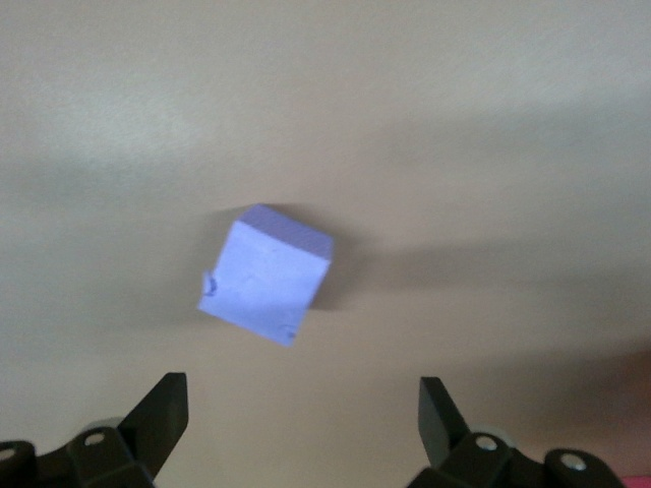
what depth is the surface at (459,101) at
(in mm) It's about 254 mm away.
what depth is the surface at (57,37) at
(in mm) It's about 250 mm away.
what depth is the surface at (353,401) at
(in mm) It's about 320 mm away.
